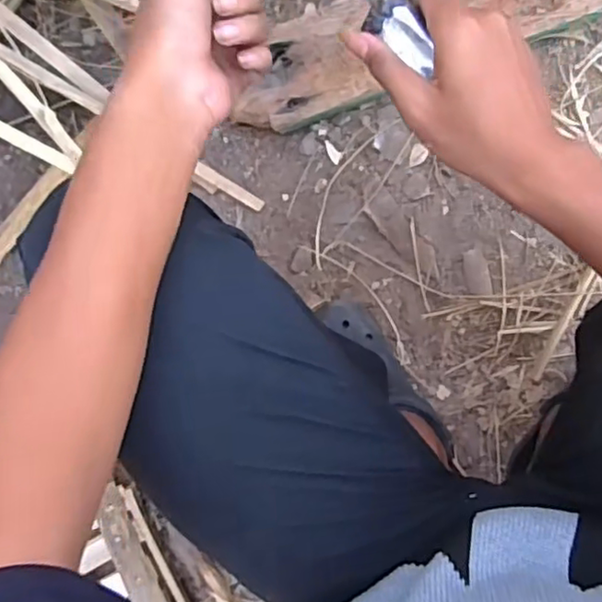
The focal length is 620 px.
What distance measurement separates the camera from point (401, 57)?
36.0 centimetres

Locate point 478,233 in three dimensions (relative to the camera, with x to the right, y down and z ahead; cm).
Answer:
(21.5, -8.2, 70.6)

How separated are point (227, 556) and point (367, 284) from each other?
377mm

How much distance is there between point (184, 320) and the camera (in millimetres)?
367

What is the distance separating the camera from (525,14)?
638 mm

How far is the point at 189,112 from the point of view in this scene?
0.34 m

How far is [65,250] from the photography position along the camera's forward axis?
32.5 cm

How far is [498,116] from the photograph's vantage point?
0.33 m

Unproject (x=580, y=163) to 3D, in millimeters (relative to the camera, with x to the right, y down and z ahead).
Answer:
(155, -77, 319)

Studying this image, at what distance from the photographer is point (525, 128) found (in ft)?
1.07

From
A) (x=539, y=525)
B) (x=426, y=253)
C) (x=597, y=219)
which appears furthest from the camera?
(x=426, y=253)

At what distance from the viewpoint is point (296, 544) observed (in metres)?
0.43

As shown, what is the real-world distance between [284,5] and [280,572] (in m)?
0.64

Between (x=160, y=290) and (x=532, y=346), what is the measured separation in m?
0.48

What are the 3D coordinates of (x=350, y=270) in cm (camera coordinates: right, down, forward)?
(6.6, -3.9, 74.3)

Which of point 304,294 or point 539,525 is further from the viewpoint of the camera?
point 304,294

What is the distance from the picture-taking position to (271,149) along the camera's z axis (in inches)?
30.25

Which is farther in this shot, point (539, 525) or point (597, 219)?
point (539, 525)

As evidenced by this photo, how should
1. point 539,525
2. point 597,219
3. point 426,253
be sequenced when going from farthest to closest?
point 426,253
point 539,525
point 597,219

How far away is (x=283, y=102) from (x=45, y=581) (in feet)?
1.82

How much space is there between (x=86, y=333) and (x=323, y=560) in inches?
9.20

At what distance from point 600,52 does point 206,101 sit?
53.2 centimetres
